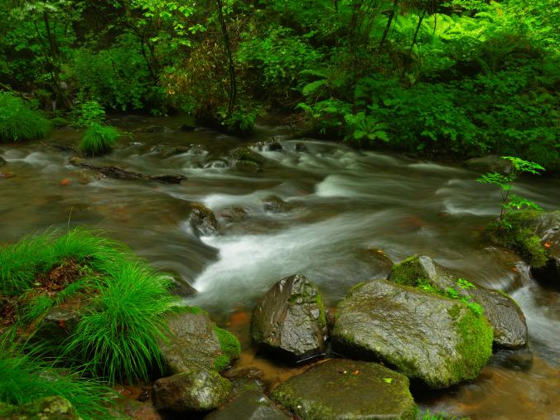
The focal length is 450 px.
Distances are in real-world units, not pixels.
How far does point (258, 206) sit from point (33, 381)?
16.4 ft

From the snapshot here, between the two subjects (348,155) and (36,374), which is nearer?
(36,374)

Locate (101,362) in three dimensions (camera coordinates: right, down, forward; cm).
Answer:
(-126, 108, 320)

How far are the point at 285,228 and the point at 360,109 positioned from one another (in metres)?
5.81

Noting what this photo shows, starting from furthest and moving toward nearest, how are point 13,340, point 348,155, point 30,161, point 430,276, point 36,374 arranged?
point 348,155 → point 30,161 → point 430,276 → point 13,340 → point 36,374

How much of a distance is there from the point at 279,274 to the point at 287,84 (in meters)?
9.31

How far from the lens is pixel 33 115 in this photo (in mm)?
10984

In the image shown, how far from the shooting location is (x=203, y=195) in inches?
307

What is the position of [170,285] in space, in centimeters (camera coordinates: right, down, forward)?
(-105, 72, 431)

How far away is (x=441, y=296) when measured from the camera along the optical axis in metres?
3.96

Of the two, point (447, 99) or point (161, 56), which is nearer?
point (447, 99)

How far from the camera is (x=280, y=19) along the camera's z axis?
581 inches

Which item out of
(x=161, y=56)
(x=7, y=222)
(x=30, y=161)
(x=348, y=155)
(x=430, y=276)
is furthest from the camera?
(x=161, y=56)

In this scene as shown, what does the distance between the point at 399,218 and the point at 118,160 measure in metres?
6.11

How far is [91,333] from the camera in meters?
3.23

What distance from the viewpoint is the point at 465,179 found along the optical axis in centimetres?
903

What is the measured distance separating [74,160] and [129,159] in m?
1.23

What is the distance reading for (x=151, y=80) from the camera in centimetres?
1407

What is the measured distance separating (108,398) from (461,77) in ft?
39.6

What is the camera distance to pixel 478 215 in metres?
7.00

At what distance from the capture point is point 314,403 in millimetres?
2959

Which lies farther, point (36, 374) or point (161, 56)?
point (161, 56)

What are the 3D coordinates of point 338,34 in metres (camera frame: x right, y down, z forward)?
(1.77, -5.33, 13.48)
